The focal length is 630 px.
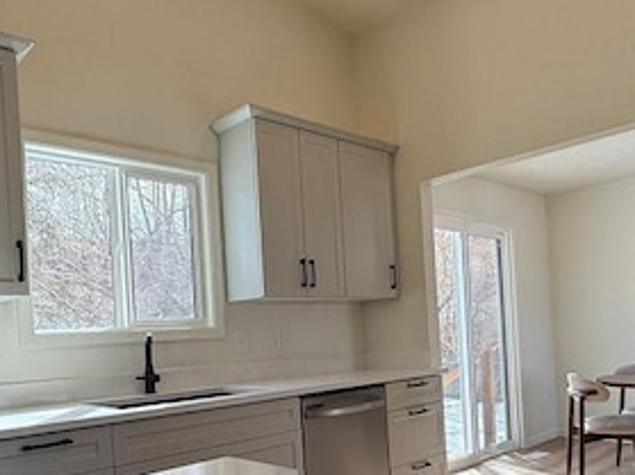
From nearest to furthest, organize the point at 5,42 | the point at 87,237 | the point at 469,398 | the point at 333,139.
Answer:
1. the point at 5,42
2. the point at 87,237
3. the point at 333,139
4. the point at 469,398

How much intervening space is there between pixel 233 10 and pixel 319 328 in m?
1.95

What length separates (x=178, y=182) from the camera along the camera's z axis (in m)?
3.47

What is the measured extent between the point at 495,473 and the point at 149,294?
121 inches

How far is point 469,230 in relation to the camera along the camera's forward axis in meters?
5.60

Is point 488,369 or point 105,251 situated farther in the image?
point 488,369

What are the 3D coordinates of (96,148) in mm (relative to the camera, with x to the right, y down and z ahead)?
(-1057, -395, 3051)

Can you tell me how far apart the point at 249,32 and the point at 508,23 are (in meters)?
1.48

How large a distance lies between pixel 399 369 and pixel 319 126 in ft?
5.12

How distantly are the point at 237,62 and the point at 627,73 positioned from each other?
6.76ft

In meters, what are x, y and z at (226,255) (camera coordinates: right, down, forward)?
(-0.51, 0.13, 3.49)

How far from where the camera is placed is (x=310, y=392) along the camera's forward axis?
290cm

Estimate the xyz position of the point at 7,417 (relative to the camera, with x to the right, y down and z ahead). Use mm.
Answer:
(-1153, 674, 2206)

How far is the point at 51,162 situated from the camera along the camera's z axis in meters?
2.97

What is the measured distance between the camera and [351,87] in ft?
14.9

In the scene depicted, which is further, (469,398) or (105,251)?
(469,398)

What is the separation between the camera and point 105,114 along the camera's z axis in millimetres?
3139

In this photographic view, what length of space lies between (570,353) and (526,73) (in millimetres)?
3837

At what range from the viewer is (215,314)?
3389mm

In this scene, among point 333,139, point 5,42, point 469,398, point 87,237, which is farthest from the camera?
point 469,398

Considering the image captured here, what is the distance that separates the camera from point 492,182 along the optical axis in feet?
19.6

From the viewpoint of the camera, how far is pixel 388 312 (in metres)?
4.14

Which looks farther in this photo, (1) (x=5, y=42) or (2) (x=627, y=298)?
(2) (x=627, y=298)
